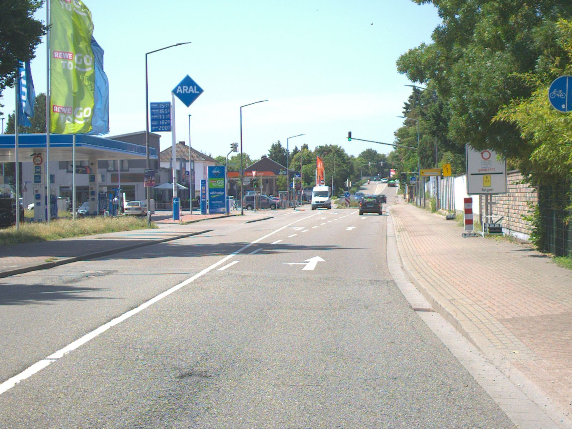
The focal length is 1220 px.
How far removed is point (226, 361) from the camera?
446 inches

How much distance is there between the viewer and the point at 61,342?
1293cm

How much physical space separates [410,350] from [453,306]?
403cm

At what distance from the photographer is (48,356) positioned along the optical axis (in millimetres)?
11908

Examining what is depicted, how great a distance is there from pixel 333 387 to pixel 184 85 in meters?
68.8

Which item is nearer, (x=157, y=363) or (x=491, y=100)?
(x=157, y=363)

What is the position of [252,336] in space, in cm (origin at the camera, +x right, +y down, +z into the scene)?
(-37, 131, 1329)

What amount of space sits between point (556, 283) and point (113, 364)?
922 centimetres

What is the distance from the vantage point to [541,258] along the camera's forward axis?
2440 centimetres

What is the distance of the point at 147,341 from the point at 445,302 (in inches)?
222

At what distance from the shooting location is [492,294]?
17.1 m

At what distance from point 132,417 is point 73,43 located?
4070 cm

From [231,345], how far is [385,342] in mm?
1620

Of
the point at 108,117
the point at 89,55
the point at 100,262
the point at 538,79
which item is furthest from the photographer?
the point at 108,117

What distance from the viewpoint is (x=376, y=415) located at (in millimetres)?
8655

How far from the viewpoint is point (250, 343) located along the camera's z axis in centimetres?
1271

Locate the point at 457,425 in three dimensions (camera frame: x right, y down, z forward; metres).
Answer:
(1.16, 1.42, 8.28)

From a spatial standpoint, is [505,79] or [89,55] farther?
[89,55]

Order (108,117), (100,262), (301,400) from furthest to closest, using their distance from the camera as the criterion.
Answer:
(108,117), (100,262), (301,400)

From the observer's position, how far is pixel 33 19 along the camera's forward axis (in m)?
36.5

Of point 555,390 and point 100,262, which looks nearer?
point 555,390

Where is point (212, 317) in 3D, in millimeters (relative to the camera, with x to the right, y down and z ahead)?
(-918, 1294, 15409)

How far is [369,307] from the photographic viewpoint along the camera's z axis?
16727mm
